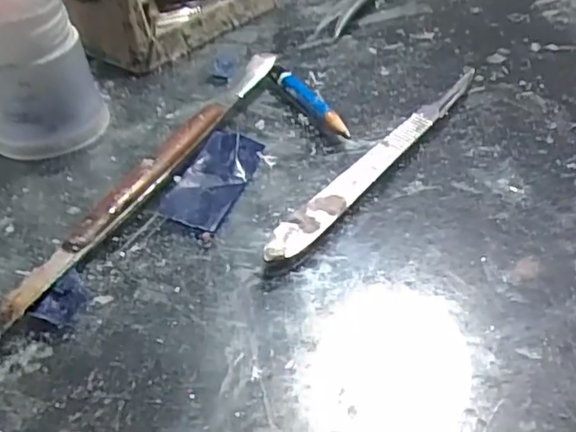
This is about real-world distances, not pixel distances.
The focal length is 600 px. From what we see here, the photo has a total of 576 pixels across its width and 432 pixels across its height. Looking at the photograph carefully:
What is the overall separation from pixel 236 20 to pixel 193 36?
0.03 metres

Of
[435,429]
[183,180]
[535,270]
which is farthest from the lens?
[183,180]

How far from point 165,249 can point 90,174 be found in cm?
5.3

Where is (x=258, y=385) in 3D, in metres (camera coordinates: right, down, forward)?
(-0.007, 0.042, 0.149)

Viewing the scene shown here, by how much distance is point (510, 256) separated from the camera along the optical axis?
0.18 meters

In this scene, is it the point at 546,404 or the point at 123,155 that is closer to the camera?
the point at 546,404

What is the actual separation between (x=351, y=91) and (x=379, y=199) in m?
0.07

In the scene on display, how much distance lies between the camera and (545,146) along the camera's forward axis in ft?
0.72

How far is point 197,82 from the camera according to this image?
268 mm

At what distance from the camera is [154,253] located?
0.19 m

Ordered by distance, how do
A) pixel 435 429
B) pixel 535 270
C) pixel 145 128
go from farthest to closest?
pixel 145 128, pixel 535 270, pixel 435 429

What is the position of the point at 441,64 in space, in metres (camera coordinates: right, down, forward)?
(0.072, -0.071, 0.276)

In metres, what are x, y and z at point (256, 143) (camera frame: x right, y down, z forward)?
(-0.012, -0.027, 0.226)

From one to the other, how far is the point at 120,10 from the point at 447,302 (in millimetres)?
190

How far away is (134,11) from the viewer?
266mm

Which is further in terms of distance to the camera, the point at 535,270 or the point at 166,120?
the point at 166,120

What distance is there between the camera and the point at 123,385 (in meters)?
0.15

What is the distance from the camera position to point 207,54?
29.1 centimetres

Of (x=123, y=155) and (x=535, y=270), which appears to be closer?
(x=535, y=270)

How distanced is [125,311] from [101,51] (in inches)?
6.26

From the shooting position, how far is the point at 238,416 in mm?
143

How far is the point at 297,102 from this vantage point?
0.800ft

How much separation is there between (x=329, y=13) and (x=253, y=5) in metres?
0.04
